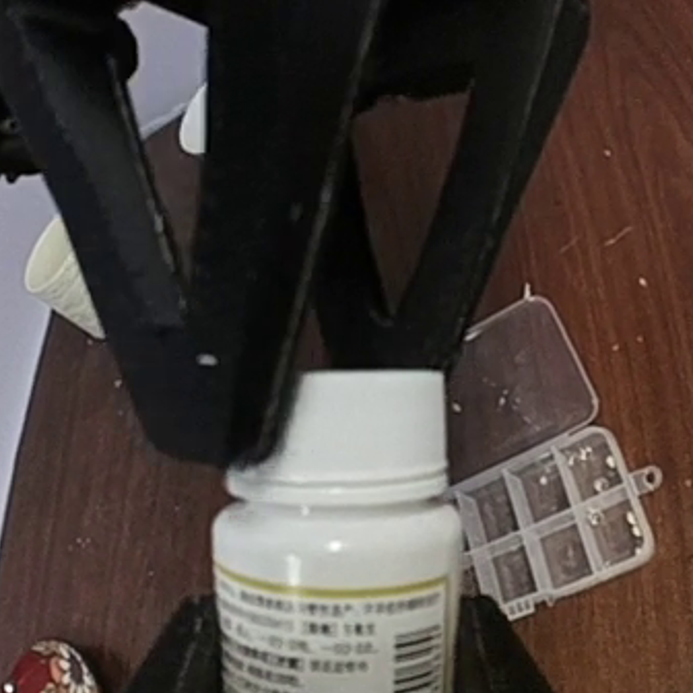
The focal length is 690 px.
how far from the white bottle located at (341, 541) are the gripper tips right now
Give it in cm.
3.1 cm
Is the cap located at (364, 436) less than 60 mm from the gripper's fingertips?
yep
